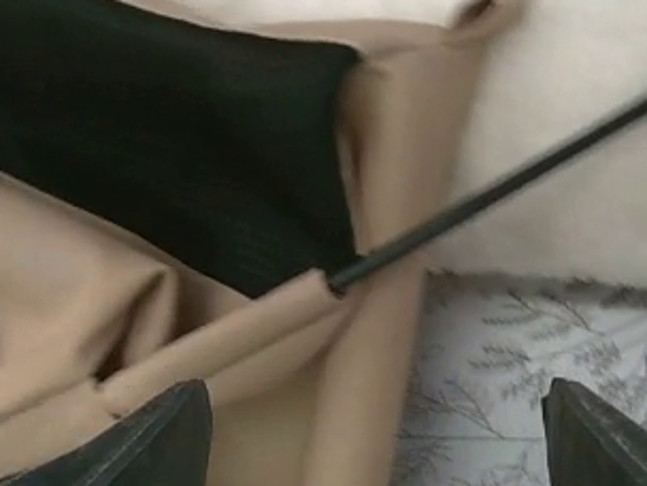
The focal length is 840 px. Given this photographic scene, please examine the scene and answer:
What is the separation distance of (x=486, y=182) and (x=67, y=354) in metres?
0.14

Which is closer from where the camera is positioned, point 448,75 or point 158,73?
point 448,75

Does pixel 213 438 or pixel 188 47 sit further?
pixel 213 438

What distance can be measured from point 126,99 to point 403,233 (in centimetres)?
11.0

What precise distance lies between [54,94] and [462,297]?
181 millimetres

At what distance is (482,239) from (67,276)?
132 millimetres

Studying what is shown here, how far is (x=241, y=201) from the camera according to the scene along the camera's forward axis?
10.57 inches

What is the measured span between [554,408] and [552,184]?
0.410 feet

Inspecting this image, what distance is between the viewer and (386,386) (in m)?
0.26

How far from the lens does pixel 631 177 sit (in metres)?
0.24

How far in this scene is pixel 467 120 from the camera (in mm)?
259

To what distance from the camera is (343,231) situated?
24.2 cm

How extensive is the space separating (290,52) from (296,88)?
1.0 cm

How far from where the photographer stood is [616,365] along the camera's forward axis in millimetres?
327

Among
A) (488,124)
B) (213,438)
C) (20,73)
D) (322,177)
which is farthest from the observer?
(20,73)

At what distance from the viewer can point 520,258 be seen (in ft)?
0.91

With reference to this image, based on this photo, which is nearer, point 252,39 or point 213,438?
point 252,39

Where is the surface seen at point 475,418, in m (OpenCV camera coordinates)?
(0.064, 0.074, 0.347)

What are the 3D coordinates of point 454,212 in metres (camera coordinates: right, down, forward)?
(0.037, -0.009, 0.236)

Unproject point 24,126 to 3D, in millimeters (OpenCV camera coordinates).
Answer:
(-120, -46, 349)

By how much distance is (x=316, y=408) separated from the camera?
27.3 cm

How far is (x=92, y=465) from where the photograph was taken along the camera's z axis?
0.335 ft

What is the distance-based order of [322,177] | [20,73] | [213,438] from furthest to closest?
1. [20,73]
2. [213,438]
3. [322,177]
